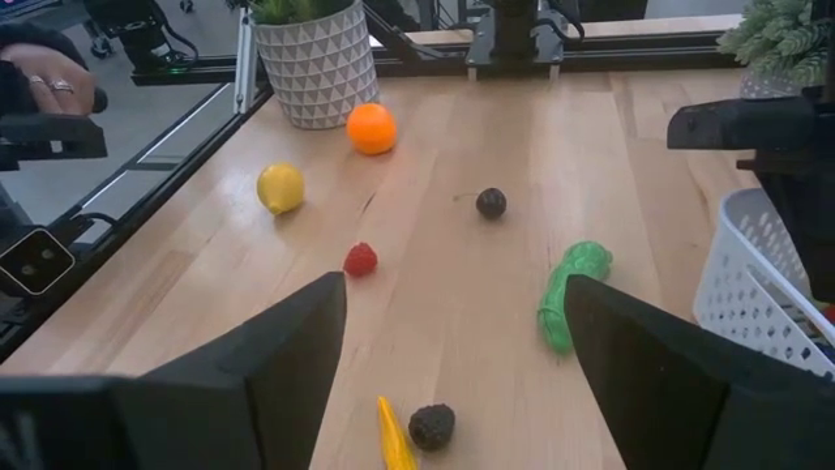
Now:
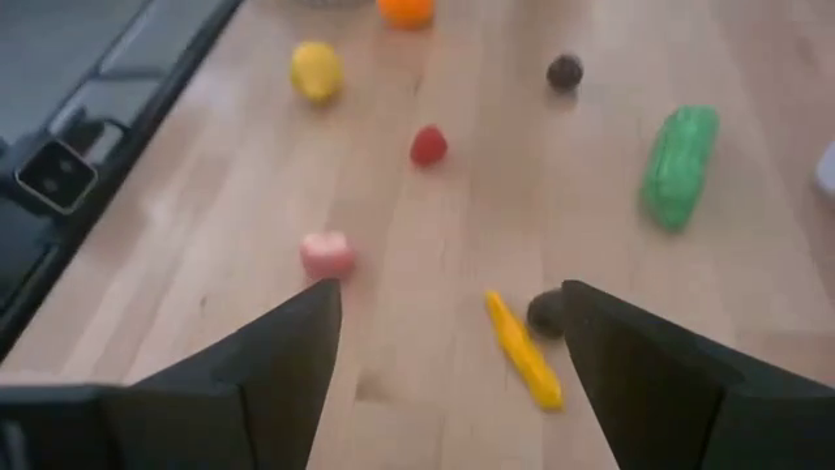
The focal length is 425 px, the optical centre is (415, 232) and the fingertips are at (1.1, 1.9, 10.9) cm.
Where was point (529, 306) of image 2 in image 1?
[411, 417]
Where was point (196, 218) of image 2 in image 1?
[149, 306]
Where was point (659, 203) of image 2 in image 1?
[547, 327]
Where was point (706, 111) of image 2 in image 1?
[598, 248]
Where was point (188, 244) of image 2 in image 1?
[137, 328]
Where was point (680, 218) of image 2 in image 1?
[563, 342]
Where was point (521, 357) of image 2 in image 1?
[393, 467]
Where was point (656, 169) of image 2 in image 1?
[546, 297]
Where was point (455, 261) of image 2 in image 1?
[361, 367]
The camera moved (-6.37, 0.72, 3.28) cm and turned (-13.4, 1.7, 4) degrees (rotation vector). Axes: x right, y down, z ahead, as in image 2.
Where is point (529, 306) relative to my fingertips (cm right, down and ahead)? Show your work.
Same point in image 1: (411, 417)
Lens distortion: small
Without the rotation = (411, 417) rotated by (13.4, -1.7, -4) degrees = (408, 308)
Parallax in x = 408 - 529 = -121 px
Pixels from centre = 408 - 415 = -7 px
Depth = (focal length · move right - pixels from centre · move ahead) / parallax = (425 · (-6.37) - (-7) · 3.28) / (-121) = (-2707.25 - (-22.96)) / (-121) = -2684.29 / (-121) = 22.2 cm
Right of the camera = (x - centre x) · depth / focal length = (529 - 415) · 22.2 / 425 = 6.0 cm
Down from the camera = (y - centre y) · depth / focal length = (306 - 232) · 22.2 / 425 = 3.9 cm
From the fingertips = (right, down, depth) - fingertips = (6.0, 3.9, 22.2) - (1.1, 1.9, 10.9) = (4.9, 2.0, 11.3) cm
Would the fingertips close on that exact spot? no
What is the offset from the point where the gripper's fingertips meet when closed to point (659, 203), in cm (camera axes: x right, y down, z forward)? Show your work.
Same point in image 1: (547, 327)
Lens distortion: small
Without the rotation = (547, 327) rotated by (13.4, -1.7, -4) degrees = (533, 217)
Parallax in x = 533 - 659 = -126 px
Pixels from centre = 533 - 415 = 118 px
Depth = (focal length · move right - pixels from centre · move ahead) / parallax = (425 · (-6.37) - 118 · 3.28) / (-126) = (-2707.25 - 387.04) / (-126) = -3094.29 / (-126) = 24.6 cm
Right of the camera = (x - centre x) · depth / focal length = (659 - 415) · 24.6 / 425 = 14.1 cm
Down from the camera = (y - centre y) · depth / focal length = (203 - 232) · 24.6 / 425 = -1.7 cm
From the fingertips = (right, down, depth) - fingertips = (14.1, -1.7, 24.6) - (1.1, 1.9, 10.9) = (13.0, -3.6, 13.7) cm
Would the fingertips close on that exact spot? no
